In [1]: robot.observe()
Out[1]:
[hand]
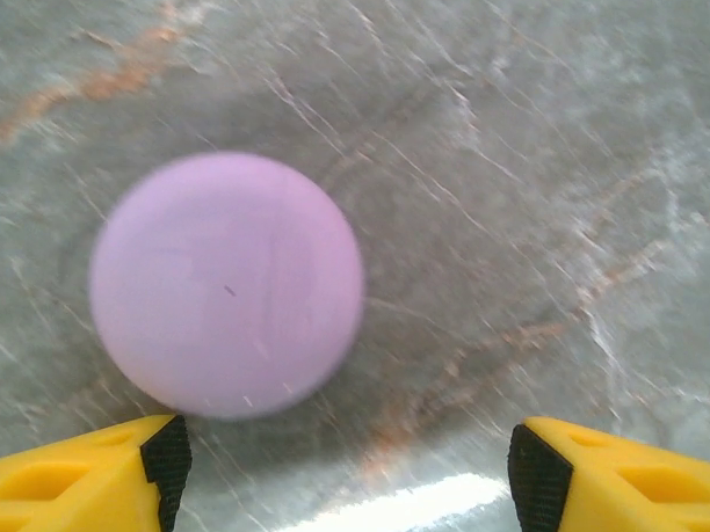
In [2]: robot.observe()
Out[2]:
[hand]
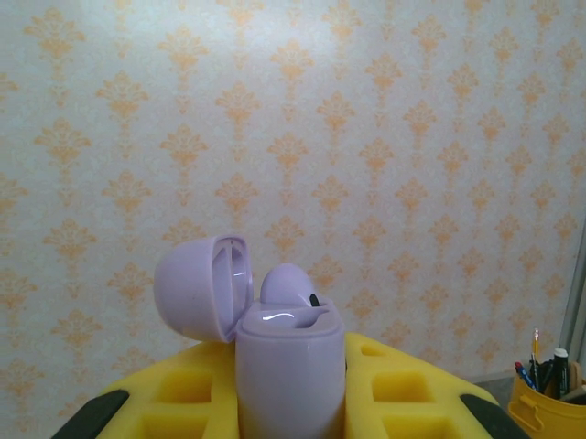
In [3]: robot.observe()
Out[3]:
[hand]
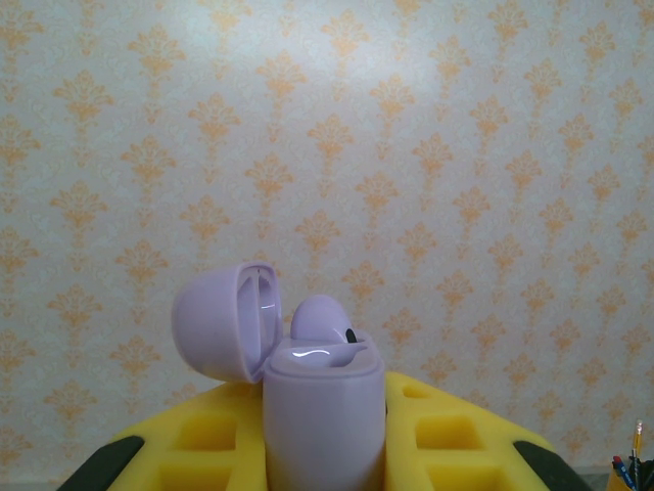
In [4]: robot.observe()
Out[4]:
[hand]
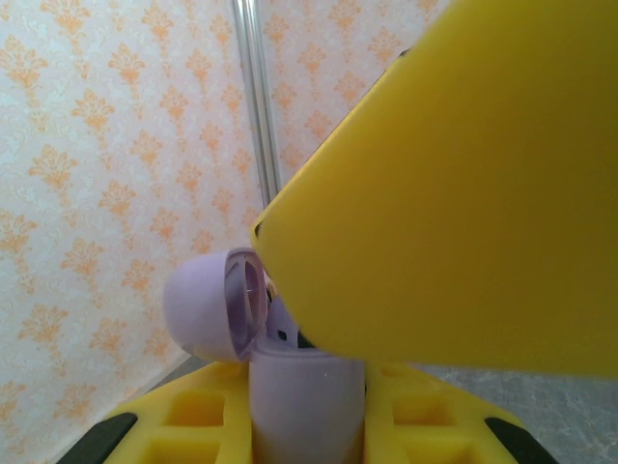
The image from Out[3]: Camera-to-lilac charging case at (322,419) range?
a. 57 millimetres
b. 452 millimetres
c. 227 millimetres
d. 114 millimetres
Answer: a
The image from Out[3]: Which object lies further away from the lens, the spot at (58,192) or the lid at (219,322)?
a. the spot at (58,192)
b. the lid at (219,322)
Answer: a
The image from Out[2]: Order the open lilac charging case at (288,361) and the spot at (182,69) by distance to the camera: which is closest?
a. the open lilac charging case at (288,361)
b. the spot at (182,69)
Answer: a
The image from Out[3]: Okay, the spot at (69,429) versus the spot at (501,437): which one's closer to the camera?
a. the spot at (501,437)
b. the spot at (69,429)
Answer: a
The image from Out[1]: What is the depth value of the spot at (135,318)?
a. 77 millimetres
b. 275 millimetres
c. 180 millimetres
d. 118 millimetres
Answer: a
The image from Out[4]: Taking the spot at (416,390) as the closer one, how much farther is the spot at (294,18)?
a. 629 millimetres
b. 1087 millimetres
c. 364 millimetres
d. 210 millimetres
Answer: a
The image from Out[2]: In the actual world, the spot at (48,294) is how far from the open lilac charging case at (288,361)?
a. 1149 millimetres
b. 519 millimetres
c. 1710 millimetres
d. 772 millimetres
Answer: b
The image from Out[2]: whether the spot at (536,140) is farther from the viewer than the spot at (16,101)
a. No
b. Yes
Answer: b
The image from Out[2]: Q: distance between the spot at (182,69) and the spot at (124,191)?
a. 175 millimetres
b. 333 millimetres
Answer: a
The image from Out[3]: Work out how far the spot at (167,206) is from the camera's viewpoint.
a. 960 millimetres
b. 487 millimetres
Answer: b
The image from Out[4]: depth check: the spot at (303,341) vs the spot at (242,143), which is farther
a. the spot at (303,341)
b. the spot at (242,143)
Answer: b
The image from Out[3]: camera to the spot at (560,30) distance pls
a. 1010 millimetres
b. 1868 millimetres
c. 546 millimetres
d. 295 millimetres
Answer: c
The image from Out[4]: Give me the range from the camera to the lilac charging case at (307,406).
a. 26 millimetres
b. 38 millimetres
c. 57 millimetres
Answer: c
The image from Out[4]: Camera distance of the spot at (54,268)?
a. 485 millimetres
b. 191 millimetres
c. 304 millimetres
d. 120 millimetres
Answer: a
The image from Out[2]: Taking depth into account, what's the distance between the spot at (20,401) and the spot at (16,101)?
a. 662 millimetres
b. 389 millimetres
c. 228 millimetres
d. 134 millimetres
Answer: b
